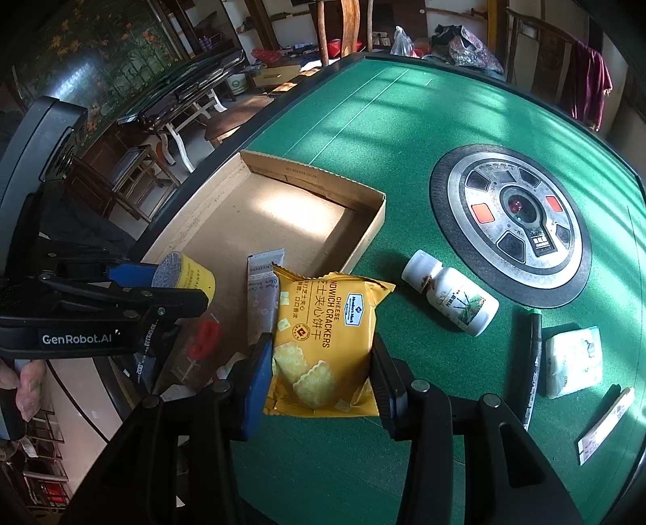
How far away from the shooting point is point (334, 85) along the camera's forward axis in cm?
36.5

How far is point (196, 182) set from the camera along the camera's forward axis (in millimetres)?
308

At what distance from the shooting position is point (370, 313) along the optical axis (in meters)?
0.11

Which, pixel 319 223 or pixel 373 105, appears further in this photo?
pixel 373 105

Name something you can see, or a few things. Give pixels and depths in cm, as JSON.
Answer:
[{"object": "green table", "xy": [403, 120], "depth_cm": 27.9}, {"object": "yellow cracker packet", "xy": [323, 339], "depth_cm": 10.3}]

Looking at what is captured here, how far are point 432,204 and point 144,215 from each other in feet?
5.34

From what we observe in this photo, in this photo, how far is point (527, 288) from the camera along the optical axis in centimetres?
16.1

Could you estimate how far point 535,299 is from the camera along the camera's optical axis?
0.15 meters

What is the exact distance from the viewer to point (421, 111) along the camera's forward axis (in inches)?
11.18

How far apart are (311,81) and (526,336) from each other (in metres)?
0.53

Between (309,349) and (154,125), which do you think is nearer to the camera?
(309,349)

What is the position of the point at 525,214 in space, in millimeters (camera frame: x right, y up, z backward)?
(210, 63, -188)

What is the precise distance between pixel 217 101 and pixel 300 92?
1.45m

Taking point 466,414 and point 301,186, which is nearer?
point 466,414

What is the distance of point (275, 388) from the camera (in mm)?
102

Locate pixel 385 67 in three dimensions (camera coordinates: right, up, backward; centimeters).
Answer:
(13.4, 44.0, -38.1)

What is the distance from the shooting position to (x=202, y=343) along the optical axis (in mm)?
192

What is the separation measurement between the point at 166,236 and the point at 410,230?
9.66 inches
